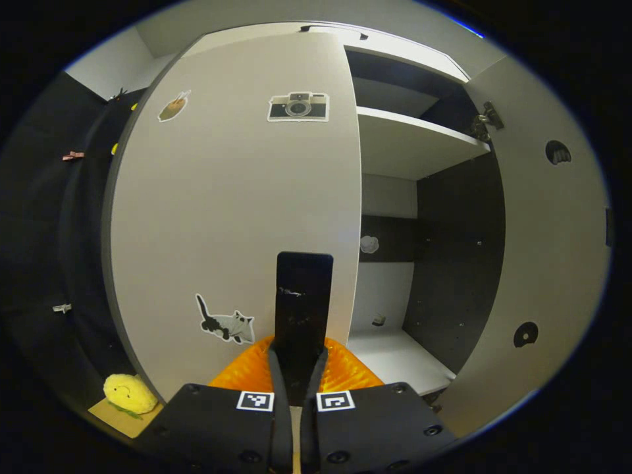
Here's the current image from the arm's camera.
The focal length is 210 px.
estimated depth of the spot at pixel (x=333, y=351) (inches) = 4.3
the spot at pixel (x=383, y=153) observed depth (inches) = 12.9
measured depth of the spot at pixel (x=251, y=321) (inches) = 5.9
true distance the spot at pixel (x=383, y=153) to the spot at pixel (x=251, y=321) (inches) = 13.5
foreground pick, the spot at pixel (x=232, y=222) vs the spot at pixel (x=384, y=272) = spot at pixel (x=232, y=222)
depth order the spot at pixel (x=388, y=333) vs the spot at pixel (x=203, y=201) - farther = spot at pixel (x=388, y=333)
